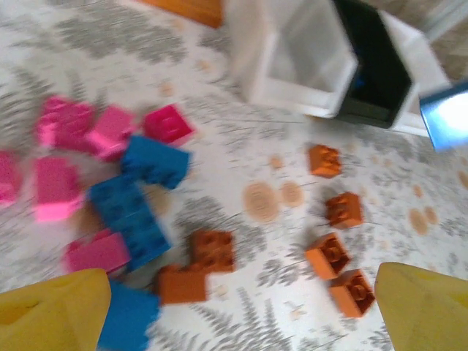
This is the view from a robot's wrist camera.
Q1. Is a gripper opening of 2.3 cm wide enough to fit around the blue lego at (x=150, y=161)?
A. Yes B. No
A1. B. No

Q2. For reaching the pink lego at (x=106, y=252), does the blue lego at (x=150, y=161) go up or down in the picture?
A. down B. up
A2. A. down

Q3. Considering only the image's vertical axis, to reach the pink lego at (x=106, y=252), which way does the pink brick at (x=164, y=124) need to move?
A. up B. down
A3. B. down

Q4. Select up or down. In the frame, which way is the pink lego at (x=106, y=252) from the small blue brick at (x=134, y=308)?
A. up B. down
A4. A. up

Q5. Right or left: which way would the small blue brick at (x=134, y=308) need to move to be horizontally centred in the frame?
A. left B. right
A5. B. right

